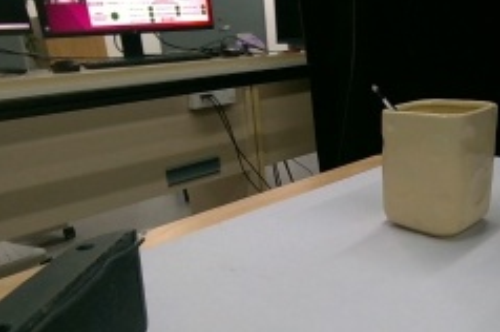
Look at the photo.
> From this photo, how wide is the cup at (438, 129)? Reply in plain English.
Probably around 9.6 cm.
